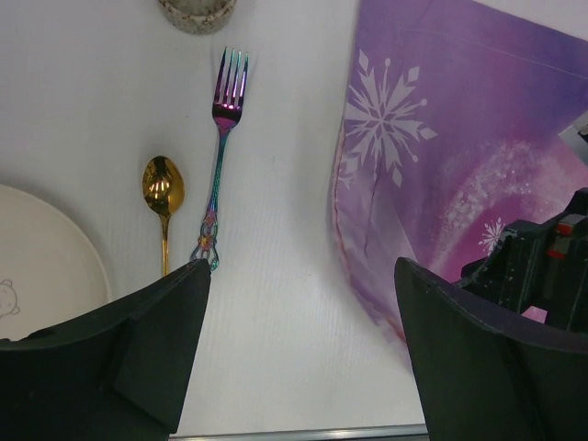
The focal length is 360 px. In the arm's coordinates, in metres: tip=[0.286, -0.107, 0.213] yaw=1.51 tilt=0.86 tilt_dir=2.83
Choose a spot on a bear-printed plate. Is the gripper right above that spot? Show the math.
Bear-printed plate: at (53, 280)
Spot straight below the gripper: (247, 233)
Offset right in the image ≈ -0.162 m
Offset up in the image ≈ -0.035 m
Image right, in the arm's axes = (cos(yaw), sin(yaw)) = (cos(1.51), sin(1.51)) = (0.061, 0.998)
Image up, in the arm's axes = (-sin(yaw), cos(yaw)) = (-0.998, 0.061)
Move = offset right * image right + offset up * image up = -0.162 * (0.061, 0.998) + (-0.035) * (-0.998, 0.061) = (0.025, -0.164) m
Goal = tip + move = (0.286, -0.107) + (0.025, -0.164) = (0.311, -0.271) m
Distance to move = sqrt(0.025^2 + (-0.164)^2) = 0.166 m
Lined up (within 0.02 m)? 0.166 >= 0.02, so no
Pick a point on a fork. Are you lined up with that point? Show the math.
Fork: at (227, 106)
Spot straight below the gripper: (247, 233)
Offset right in the image ≈ -0.017 m
Offset up in the image ≈ 0.116 m
Image right, in the arm's axes = (cos(yaw), sin(yaw)) = (cos(1.51), sin(1.51)) = (0.061, 0.998)
Image up, in the arm's axes = (-sin(yaw), cos(yaw)) = (-0.998, 0.061)
Move = offset right * image right + offset up * image up = -0.017 * (0.061, 0.998) + 0.116 * (-0.998, 0.061) = (-0.117, -0.010) m
Goal = tip + move = (0.286, -0.107) + (-0.117, -0.010) = (0.169, -0.117) m
Distance to move = sqrt((-0.117)^2 + (-0.010)^2) = 0.117 m
Lined up (within 0.02 m)? 0.117 >= 0.02, so no
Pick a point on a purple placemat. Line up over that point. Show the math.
Purple placemat: at (464, 91)
Spot straight below the gripper: (247, 233)
Offset right in the image ≈ 0.231 m
Offset up in the image ≈ 0.146 m
Image right, in the arm's axes = (cos(yaw), sin(yaw)) = (cos(1.51), sin(1.51)) = (0.061, 0.998)
Image up, in the arm's axes = (-sin(yaw), cos(yaw)) = (-0.998, 0.061)
Move = offset right * image right + offset up * image up = 0.231 * (0.061, 0.998) + 0.146 * (-0.998, 0.061) = (-0.132, 0.239) m
Goal = tip + move = (0.286, -0.107) + (-0.132, 0.239) = (0.154, 0.132) m
Distance to move = sqrt((-0.132)^2 + 0.239^2) = 0.273 m
Already lined up (within 0.02 m)? 0.273 >= 0.02, so no
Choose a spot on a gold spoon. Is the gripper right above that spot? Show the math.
Gold spoon: at (162, 178)
Spot straight below the gripper: (247, 233)
Offset right in the image ≈ -0.072 m
Offset up in the image ≈ 0.050 m
Image right, in the arm's axes = (cos(yaw), sin(yaw)) = (cos(1.51), sin(1.51)) = (0.061, 0.998)
Image up, in the arm's axes = (-sin(yaw), cos(yaw)) = (-0.998, 0.061)
Move = offset right * image right + offset up * image up = -0.072 * (0.061, 0.998) + 0.050 * (-0.998, 0.061) = (-0.054, -0.069) m
Goal = tip + move = (0.286, -0.107) + (-0.054, -0.069) = (0.232, -0.176) m
Distance to move = sqrt((-0.054)^2 + (-0.069)^2) = 0.088 m
Lined up (within 0.02 m)? 0.088 >= 0.02, so no
